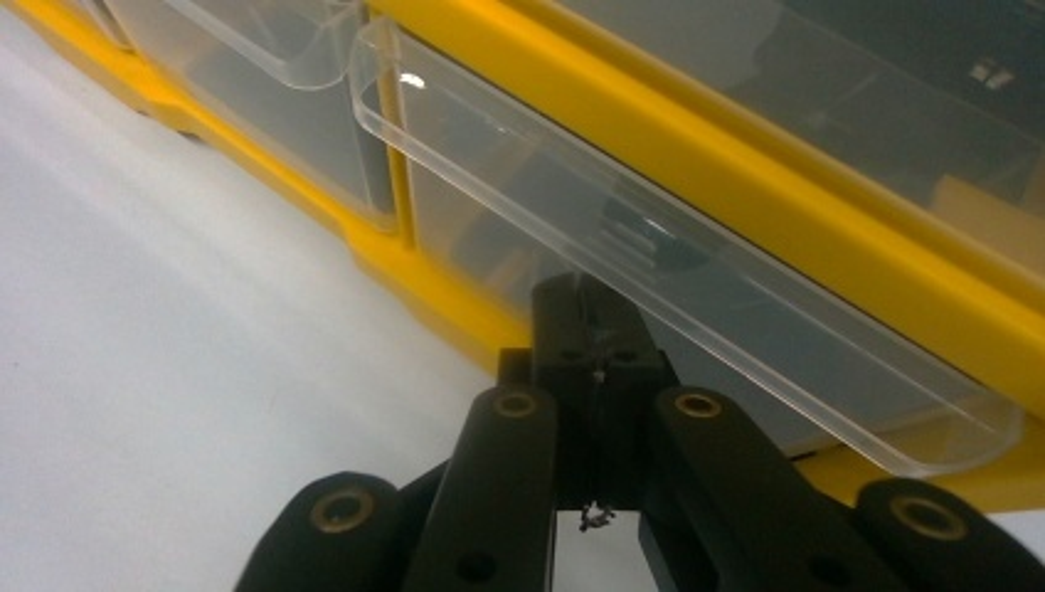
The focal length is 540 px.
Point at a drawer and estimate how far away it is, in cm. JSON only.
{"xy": [905, 413], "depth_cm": 8.3}
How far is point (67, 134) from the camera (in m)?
0.20
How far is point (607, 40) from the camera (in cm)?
7.4
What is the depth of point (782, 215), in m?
0.07
